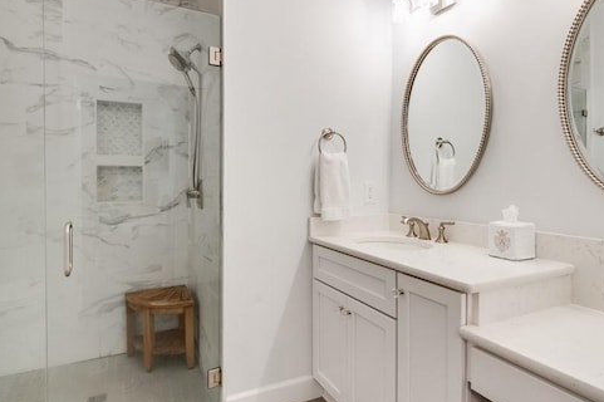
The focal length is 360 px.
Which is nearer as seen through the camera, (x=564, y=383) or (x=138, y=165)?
(x=564, y=383)

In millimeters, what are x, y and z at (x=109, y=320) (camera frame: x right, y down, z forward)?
(-974, 606, 1882)

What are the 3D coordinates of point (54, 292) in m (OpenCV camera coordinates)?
(-1.14, 0.42, 1.71)

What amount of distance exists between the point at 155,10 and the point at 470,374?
6.82 ft

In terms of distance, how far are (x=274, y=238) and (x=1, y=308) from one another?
131 cm

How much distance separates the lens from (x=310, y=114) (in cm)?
197

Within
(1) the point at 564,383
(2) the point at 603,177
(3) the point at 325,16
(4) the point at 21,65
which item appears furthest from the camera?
(3) the point at 325,16

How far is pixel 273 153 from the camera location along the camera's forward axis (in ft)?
6.20

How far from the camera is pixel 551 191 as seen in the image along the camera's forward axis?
137 cm

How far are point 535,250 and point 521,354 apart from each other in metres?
0.66

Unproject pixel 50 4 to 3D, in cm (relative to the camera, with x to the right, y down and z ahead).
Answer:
(-112, -88, 163)

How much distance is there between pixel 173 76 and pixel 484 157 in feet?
5.14

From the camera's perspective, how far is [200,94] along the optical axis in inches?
73.9

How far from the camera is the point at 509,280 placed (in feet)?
3.63

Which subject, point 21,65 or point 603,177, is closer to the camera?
point 603,177

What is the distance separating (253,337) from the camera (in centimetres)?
189

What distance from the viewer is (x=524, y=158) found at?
147 cm

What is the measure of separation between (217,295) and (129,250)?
1.65ft

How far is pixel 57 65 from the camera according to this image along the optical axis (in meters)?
1.65

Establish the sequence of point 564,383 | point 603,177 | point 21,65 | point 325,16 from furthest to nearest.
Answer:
point 325,16
point 21,65
point 603,177
point 564,383

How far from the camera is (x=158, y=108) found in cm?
185

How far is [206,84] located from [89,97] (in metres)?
0.54

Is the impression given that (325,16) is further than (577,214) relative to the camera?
Yes
